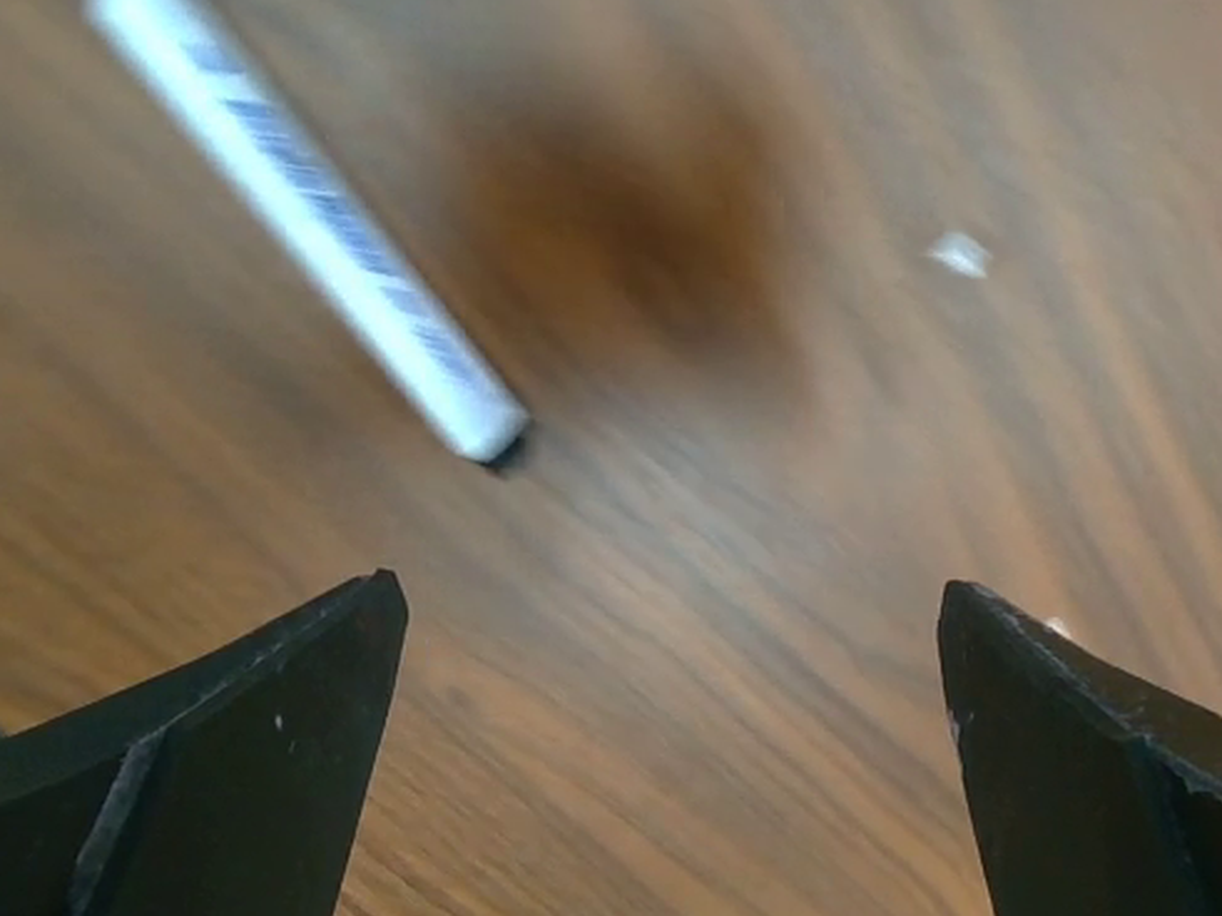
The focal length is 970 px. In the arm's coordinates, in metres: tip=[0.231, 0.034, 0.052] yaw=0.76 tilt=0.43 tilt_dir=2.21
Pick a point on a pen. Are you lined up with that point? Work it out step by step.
Pen: pixel (148, 8)
Going straight down, the gripper lands at: (662, 484)
Gap right in the image ≈ -0.076 m
Gap up in the image ≈ 0.083 m
Image right, in the arm's axes = (cos(yaw), sin(yaw)) = (cos(0.76), sin(0.76)) = (0.725, 0.689)
Image up, in the arm's axes = (-sin(yaw), cos(yaw)) = (-0.689, 0.725)
Move = gap right · image right + gap up · image up = -0.076 · (0.725, 0.689) + 0.083 · (-0.689, 0.725) = (-0.112, 0.008) m
Goal = tip + move = (0.231, 0.034) + (-0.112, 0.008) = (0.119, 0.042) m
Length of the move = √((-0.112)² + 0.008²) = 0.112 m
Lined up (within 0.02 m)? 0.112 ≥ 0.02, so no
